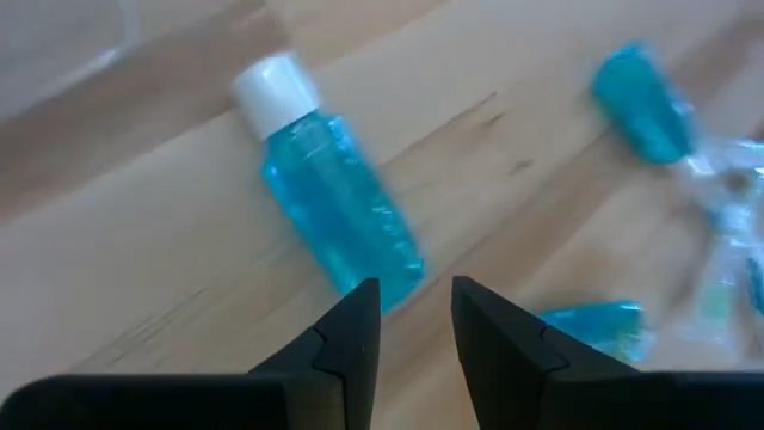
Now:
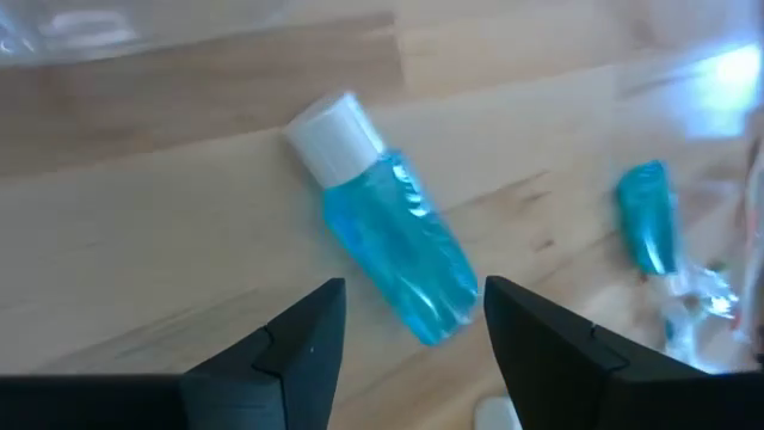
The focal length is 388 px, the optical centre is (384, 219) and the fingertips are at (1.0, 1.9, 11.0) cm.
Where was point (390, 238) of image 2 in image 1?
[325, 206]
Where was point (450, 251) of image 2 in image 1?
[385, 211]
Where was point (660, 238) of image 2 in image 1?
[665, 123]
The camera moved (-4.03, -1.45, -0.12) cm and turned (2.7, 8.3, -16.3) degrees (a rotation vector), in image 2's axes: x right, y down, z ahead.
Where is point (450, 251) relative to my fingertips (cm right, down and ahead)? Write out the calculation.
Match in image 1: (385, 211)
Lens distortion: small
With the camera's turn undone = (385, 211) rotated by (-2.7, -8.3, 16.3) degrees = (329, 222)
Shift in x = 329 - 450 = -121 px
Pixels from centre = 329 - 384 = -55 px
Depth = (focal length × move right - pixels from centre × move ahead) / shift = (388 × (-4.03) - (-55) × (-0.12)) / (-121) = (-1563.64 - 6.6) / (-121) = -1570.24 / (-121) = 13.0 cm
Right of the camera = (x - centre x) × depth / focal length = (450 - 384) × 13.0 / 388 = 2.2 cm
Down from the camera = (y - centre y) × depth / focal length = (251 - 219) × 13.0 / 388 = 1.1 cm
Offset = (right, down, depth) - fingertips = (2.2, 1.1, 13.0) - (1.0, 1.9, 11.0) = (1.2, -0.8, 2.0) cm
Would the fingertips close on that exact spot? no
